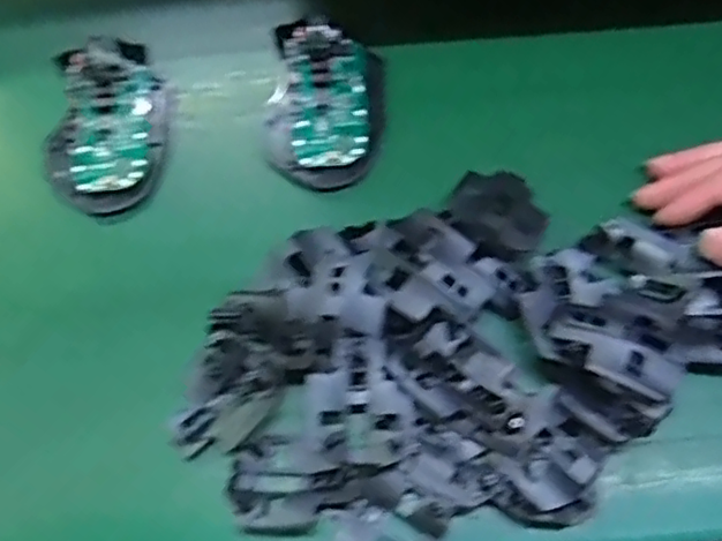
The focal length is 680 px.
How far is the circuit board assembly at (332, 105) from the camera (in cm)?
40.8
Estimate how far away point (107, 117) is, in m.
0.400
